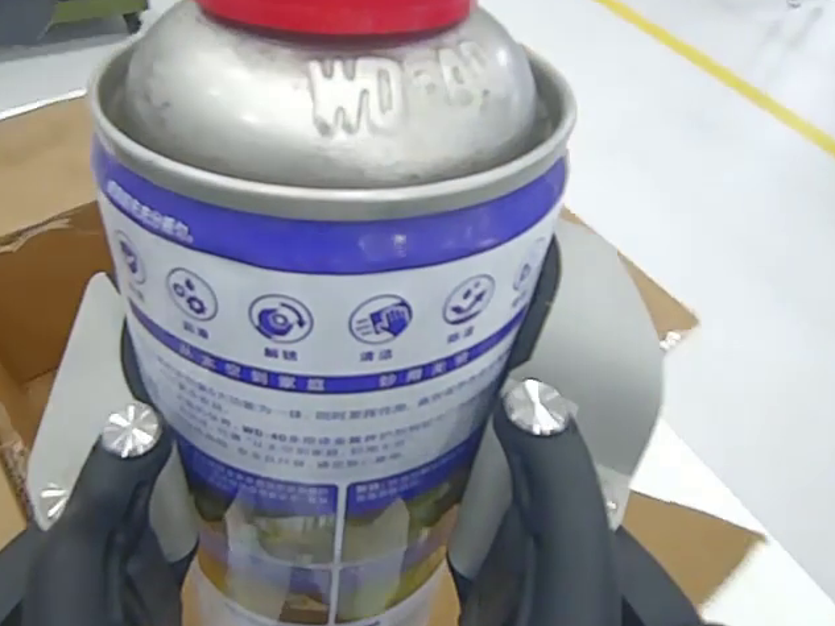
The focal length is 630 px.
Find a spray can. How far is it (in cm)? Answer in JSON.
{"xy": [331, 165], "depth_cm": 6.4}
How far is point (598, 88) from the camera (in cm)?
200.1
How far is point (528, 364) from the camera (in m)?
0.09
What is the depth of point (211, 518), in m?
0.10
